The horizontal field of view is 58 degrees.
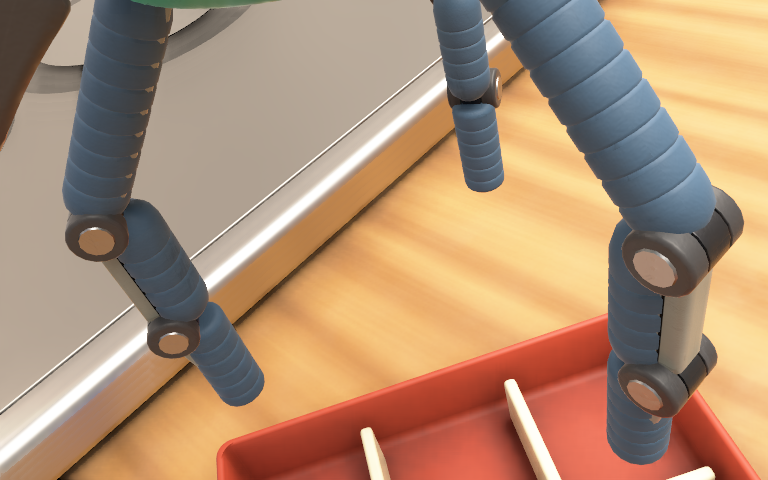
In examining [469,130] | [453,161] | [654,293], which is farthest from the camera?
[453,161]

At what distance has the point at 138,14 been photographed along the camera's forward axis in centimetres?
14.2

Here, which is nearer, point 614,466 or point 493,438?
point 614,466

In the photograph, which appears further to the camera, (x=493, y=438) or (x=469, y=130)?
(x=493, y=438)

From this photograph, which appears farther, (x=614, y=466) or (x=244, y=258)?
(x=244, y=258)

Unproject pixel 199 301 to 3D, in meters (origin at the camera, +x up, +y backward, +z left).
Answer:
(-0.018, -0.197, 0.053)

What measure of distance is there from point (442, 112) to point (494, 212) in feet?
0.333

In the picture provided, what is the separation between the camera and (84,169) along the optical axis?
16.1cm

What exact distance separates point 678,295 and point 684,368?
0.031 m

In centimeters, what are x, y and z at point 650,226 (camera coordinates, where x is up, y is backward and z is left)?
(0.2, -12.2, -4.7)

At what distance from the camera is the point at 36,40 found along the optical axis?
0.082m

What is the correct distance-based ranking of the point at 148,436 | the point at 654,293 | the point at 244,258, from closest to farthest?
1. the point at 654,293
2. the point at 148,436
3. the point at 244,258

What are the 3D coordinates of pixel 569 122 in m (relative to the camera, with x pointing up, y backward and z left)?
(0.020, -0.121, -0.032)

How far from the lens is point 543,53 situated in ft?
0.379

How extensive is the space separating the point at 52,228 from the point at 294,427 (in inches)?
11.07

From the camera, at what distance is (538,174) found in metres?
0.501

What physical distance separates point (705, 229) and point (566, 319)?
289mm

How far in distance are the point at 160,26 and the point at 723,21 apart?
1.879 ft

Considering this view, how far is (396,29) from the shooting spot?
0.614 m

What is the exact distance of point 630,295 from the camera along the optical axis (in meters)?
0.138

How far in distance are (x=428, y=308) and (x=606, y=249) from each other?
117 mm

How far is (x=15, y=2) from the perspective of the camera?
0.079 meters

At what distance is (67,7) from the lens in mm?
84
